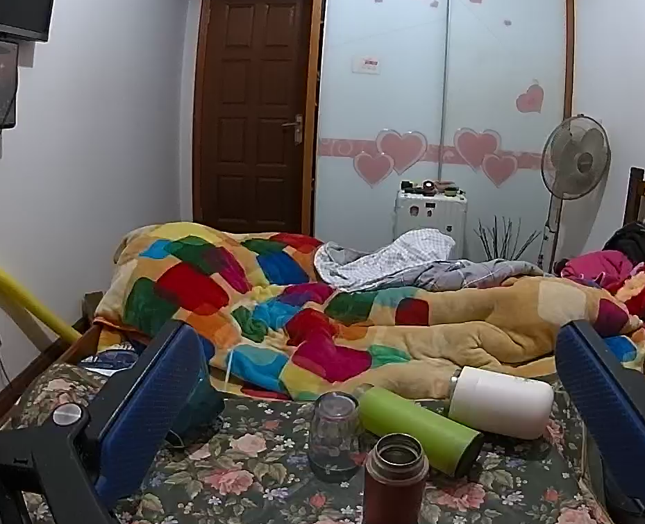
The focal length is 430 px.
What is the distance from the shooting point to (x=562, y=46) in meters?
2.05

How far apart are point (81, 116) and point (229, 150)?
4.632ft

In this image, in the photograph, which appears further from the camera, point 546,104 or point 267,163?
point 267,163

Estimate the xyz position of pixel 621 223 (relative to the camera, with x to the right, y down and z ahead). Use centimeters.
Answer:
(144.5, -14.4, 170.4)

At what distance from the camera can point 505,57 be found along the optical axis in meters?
2.11

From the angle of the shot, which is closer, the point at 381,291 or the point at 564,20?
the point at 381,291

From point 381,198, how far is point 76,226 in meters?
1.66

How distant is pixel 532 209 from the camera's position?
234.9cm

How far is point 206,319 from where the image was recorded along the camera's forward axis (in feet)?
3.04

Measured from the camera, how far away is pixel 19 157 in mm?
1285

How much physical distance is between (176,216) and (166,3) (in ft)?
5.06

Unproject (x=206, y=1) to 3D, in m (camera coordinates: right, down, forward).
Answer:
(-0.935, -1.893, 2.677)

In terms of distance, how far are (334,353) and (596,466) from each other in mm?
573

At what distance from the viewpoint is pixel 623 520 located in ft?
1.14

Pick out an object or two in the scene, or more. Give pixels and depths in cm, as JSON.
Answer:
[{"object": "green bottle", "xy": [421, 419], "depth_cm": 50.0}]

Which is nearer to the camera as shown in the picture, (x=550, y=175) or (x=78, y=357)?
(x=78, y=357)

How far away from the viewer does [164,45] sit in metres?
2.45

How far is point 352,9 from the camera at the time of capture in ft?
6.93
